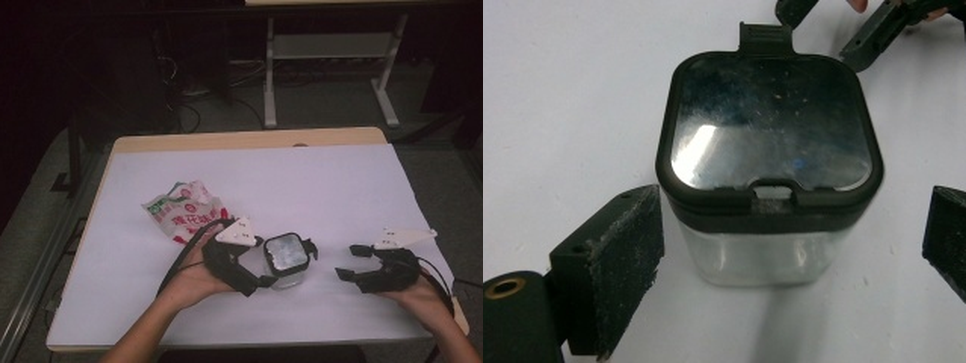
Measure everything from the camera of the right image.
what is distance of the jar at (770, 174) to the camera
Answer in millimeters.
From the lens, the jar at (770, 174) is about 99 millimeters away.

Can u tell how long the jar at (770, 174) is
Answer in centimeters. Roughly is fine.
Along its longest axis, the jar at (770, 174) measures 11 centimeters.

